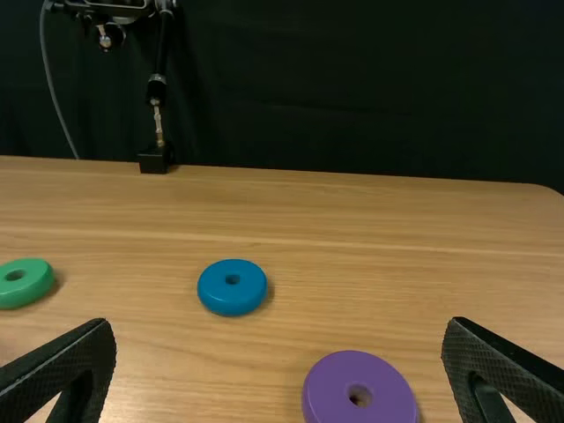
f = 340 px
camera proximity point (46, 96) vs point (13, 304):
Point (13, 304).
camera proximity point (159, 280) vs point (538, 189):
Point (159, 280).
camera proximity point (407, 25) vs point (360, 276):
Point (360, 276).
